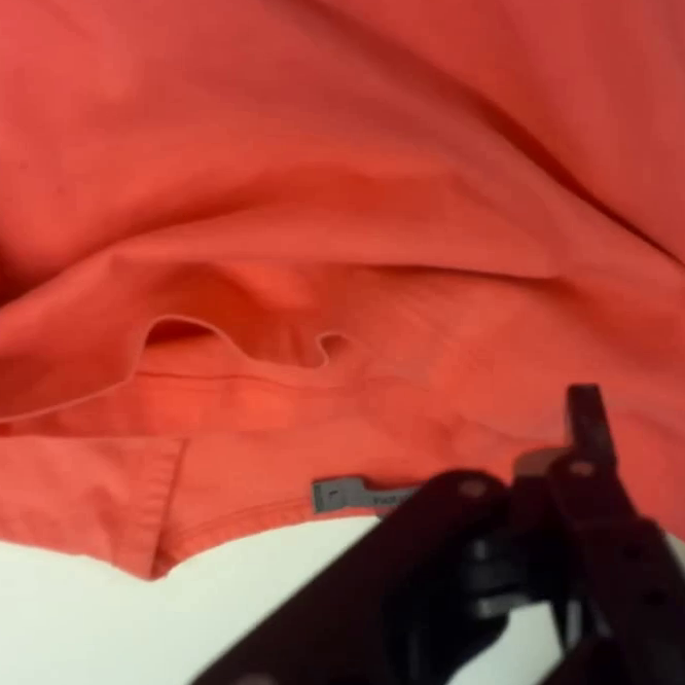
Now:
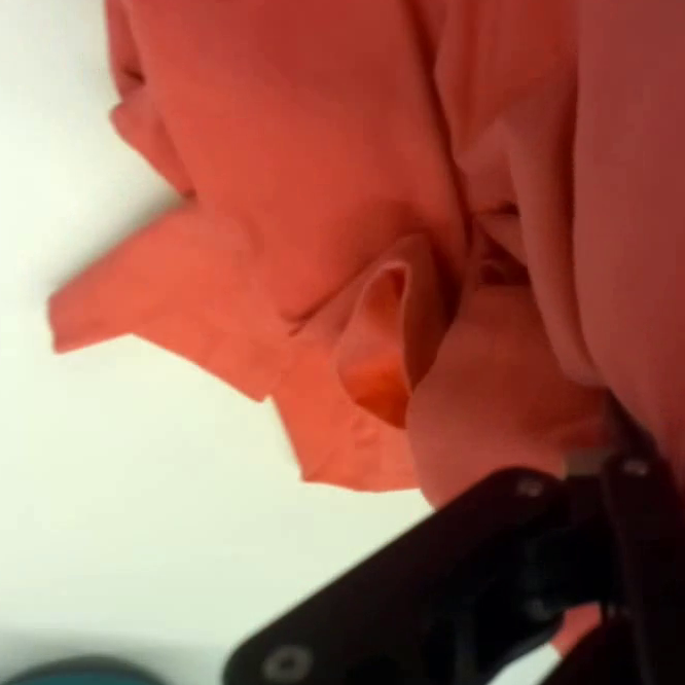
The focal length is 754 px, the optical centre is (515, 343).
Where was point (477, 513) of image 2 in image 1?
on the gripper
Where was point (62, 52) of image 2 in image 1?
out of view
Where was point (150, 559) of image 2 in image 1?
out of view
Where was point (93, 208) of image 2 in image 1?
out of view
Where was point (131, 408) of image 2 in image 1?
out of view
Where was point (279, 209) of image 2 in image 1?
out of view
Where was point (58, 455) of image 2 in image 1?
out of view
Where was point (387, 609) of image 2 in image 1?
on the gripper
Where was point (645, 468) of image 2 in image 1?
on the gripper
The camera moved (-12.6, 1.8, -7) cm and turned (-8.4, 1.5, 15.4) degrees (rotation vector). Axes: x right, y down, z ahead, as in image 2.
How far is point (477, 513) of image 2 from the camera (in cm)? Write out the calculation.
Match in image 1: it moves with the camera, so can't triangulate
Estimated depth ≈ 11.3 cm
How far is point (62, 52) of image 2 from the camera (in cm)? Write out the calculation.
Match in image 1: out of view, so can't triangulate
Estimated depth ≈ 25.0 cm
